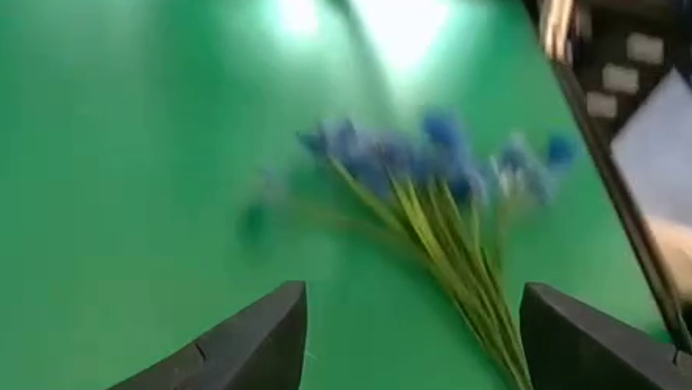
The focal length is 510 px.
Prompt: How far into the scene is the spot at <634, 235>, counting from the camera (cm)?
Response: The spot at <634, 235> is at a depth of 34.6 centimetres.

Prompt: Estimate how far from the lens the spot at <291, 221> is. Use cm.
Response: The spot at <291, 221> lies at roughly 28.7 centimetres from the camera.

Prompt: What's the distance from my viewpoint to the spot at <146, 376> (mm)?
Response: In this image, the depth of the spot at <146, 376> is roughly 64 millimetres.

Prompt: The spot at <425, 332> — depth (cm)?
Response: The spot at <425, 332> appears at a camera distance of 26.0 centimetres.

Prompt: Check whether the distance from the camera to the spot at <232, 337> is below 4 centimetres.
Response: no

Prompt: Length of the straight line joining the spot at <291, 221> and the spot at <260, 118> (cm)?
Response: Measured point to point, the spot at <291, 221> and the spot at <260, 118> are 8.7 centimetres apart.

